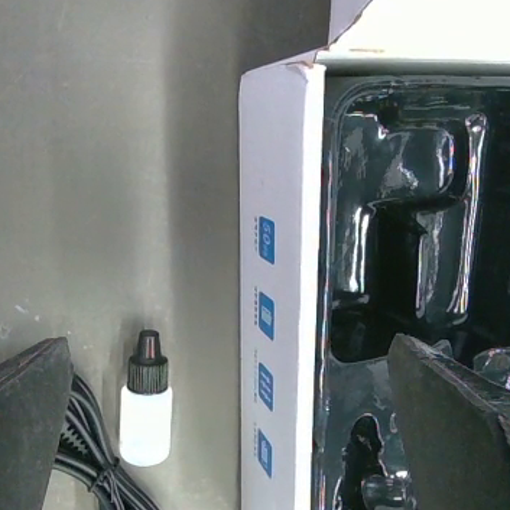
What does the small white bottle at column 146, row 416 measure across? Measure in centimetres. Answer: 2.0 centimetres, roughly.
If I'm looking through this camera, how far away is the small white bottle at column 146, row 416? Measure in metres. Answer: Close to 0.222 metres.
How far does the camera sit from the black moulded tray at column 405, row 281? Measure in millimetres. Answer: Close to 241 millimetres.
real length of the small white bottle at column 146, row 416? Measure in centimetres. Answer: It measures roughly 5.6 centimetres.
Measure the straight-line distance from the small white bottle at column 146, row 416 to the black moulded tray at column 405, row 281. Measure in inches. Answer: Estimated: 4.8 inches.
